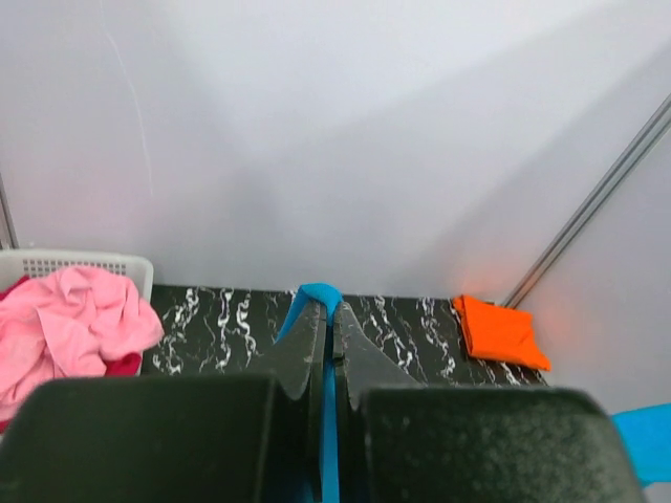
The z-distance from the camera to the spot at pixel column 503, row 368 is 38.9 inches.
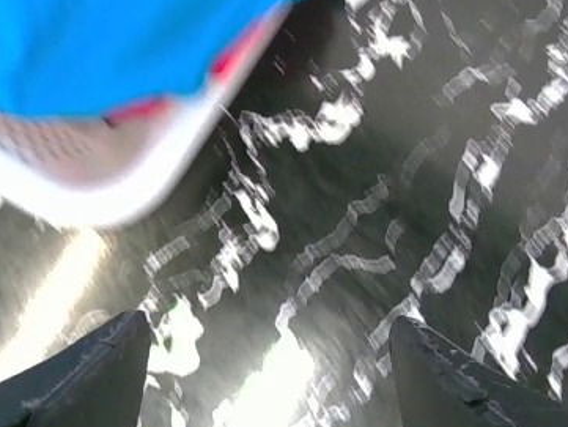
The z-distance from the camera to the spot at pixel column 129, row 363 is 5.1 inches.
